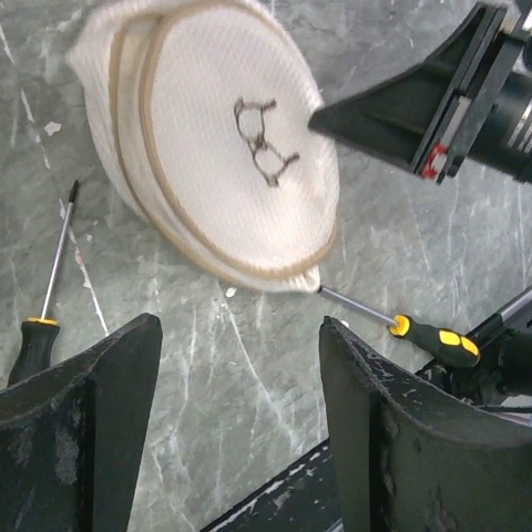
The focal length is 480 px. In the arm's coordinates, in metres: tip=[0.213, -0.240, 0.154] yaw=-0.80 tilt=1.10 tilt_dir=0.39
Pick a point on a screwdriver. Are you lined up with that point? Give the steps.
Screwdriver: pixel (33, 343)
Where the gripper would land, going straight down: (94, 317)
Error right in the picture ≈ -0.033 m
Error up in the picture ≈ -0.013 m
Picture right, in the arm's axes = (cos(yaw), sin(yaw)) = (cos(-0.80), sin(-0.80)) = (0.697, -0.717)
Picture up, in the arm's axes = (-sin(yaw), cos(yaw)) = (0.717, 0.697)
Move = error right · picture right + error up · picture up = -0.033 · (0.697, -0.717) + (-0.013) · (0.717, 0.697) = (-0.032, 0.015) m
Goal = tip + move = (0.213, -0.240) + (-0.032, 0.015) = (0.181, -0.225) m
Length of the move = √((-0.032)² + 0.015²) = 0.035 m
Lined up (within 0.02 m)? 0.035 ≥ 0.02, so no
